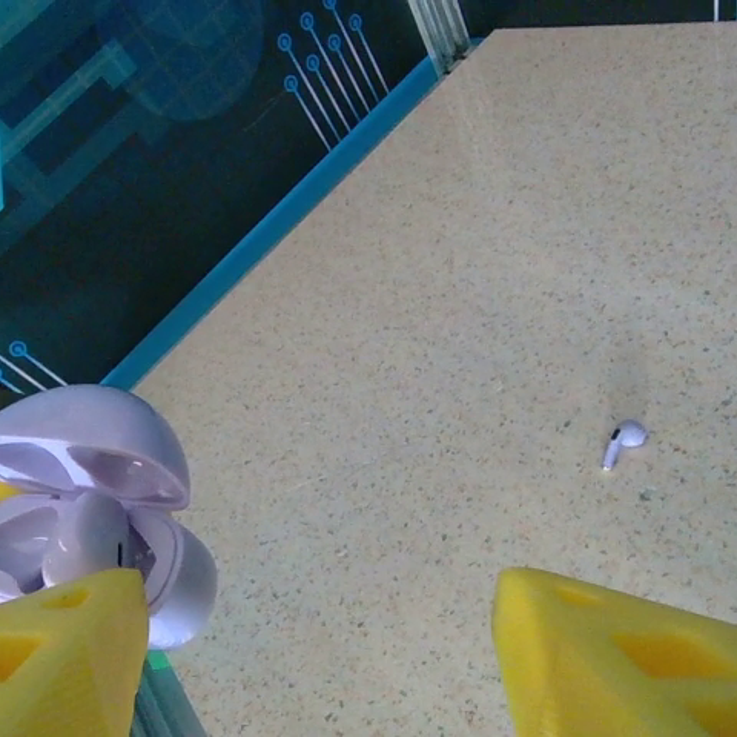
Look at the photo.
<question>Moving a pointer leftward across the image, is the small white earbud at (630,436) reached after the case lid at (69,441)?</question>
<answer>no</answer>
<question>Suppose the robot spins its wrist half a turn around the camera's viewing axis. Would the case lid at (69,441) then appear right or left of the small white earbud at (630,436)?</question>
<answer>right</answer>
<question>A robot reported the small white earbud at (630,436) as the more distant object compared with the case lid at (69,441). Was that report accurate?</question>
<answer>yes</answer>
